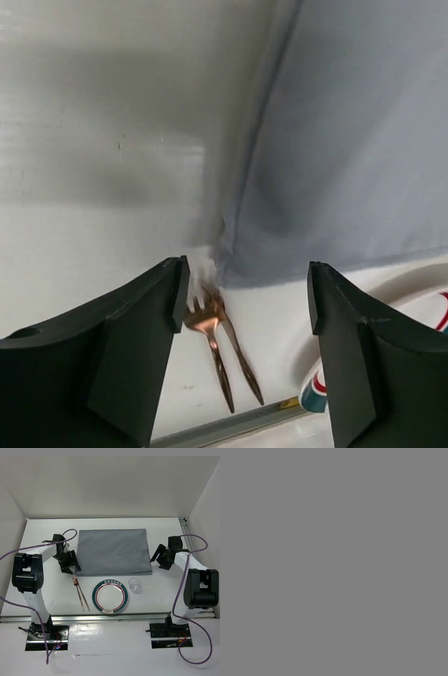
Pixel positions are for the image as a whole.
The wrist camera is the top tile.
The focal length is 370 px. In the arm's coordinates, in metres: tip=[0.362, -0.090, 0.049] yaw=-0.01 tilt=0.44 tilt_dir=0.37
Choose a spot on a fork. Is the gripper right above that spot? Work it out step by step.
Fork: pixel (206, 322)
Where the gripper would land: (219, 219)
Gap right in the image ≈ -0.013 m
Gap up in the image ≈ -0.079 m
Image right, in the arm's axes = (cos(yaw), sin(yaw)) = (cos(-0.01), sin(-0.01)) = (1.000, -0.010)
Image up, in the arm's axes = (-sin(yaw), cos(yaw)) = (0.010, 1.000)
Move = gap right × image right + gap up × image up = -0.013 × (1.000, -0.010) + (-0.079) × (0.010, 1.000) = (-0.014, -0.079) m
Target = tip + move = (0.362, -0.090) + (-0.014, -0.079) = (0.348, -0.169) m
Length of the move = √((-0.014)² + (-0.079)²) = 0.080 m
Lined up (within 0.02 m)? 0.080 ≥ 0.02, so no
